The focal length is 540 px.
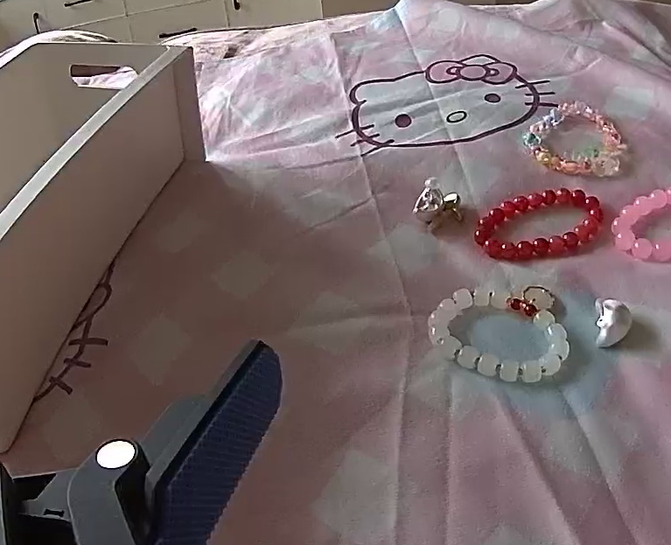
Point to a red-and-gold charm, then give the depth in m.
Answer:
[524,307], 0.263 m

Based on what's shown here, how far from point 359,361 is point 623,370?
12.7 centimetres

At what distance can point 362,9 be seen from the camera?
105.9cm

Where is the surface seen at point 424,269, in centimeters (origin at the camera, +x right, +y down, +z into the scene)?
(5.0, -0.1, 29.9)

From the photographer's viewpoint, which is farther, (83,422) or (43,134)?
(43,134)

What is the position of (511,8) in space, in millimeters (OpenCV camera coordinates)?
(198, -312, 555)

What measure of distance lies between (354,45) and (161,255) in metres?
0.308

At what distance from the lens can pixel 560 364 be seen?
0.235 m

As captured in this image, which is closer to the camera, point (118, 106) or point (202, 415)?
point (202, 415)

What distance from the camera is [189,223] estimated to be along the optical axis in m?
0.368

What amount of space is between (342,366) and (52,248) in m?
0.176

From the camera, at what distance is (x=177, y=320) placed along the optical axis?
303mm

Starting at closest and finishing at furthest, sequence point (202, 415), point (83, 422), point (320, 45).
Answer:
point (202, 415) < point (83, 422) < point (320, 45)

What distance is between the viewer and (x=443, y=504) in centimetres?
20.1

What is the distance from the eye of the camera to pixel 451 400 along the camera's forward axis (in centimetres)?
23.5

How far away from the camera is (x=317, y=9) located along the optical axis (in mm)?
1384

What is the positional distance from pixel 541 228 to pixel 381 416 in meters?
0.152

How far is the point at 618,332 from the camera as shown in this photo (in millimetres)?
234
